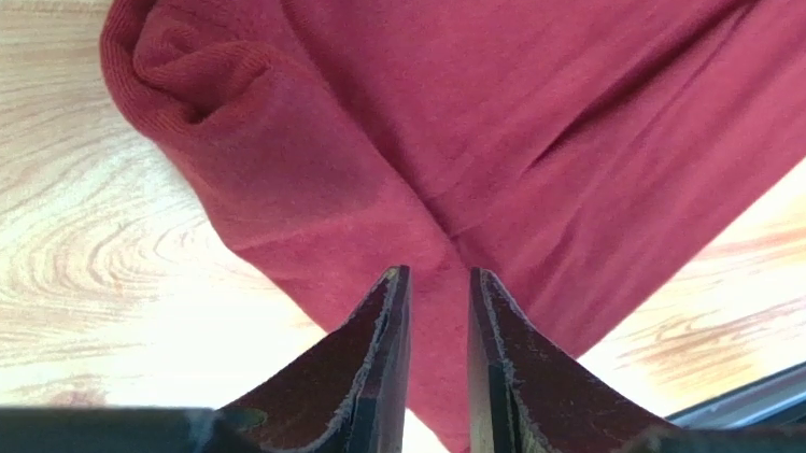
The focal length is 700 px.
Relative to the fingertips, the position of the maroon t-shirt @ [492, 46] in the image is higher.
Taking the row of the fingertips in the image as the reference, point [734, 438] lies below it.
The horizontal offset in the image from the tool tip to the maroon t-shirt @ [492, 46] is 15 millimeters right.
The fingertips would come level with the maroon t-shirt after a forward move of 88 millimeters.
